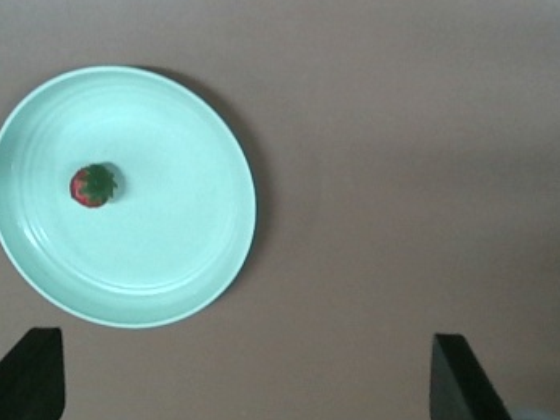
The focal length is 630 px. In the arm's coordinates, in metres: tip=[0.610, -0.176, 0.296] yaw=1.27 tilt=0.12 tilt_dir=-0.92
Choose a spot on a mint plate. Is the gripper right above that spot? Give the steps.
Mint plate: at (178, 254)
Going straight down, the gripper lands at: (301, 142)
Offset right in the image ≈ -0.095 m
Offset up in the image ≈ -0.085 m
Image right, in the arm's axes = (cos(yaw), sin(yaw)) = (cos(1.27), sin(1.27)) = (0.296, 0.955)
Image up, in the arm's axes = (-sin(yaw), cos(yaw)) = (-0.955, 0.296)
Move = offset right · image right + offset up · image up = -0.095 · (0.296, 0.955) + (-0.085) · (-0.955, 0.296) = (0.053, -0.116) m
Goal = tip + move = (0.610, -0.176) + (0.053, -0.116) = (0.663, -0.292) m
Distance to move = √(0.053² + (-0.116)²) = 0.128 m
Lined up (within 0.02 m)? 0.128 ≥ 0.02, so no
